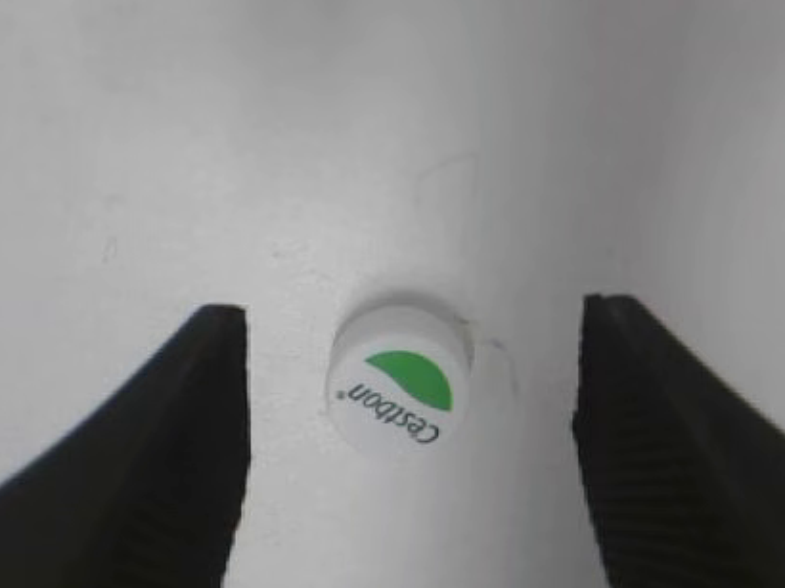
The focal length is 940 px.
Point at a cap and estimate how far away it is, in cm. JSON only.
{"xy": [399, 380], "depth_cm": 20.0}
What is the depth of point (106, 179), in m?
0.204
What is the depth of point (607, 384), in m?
0.106
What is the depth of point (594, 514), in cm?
11.5
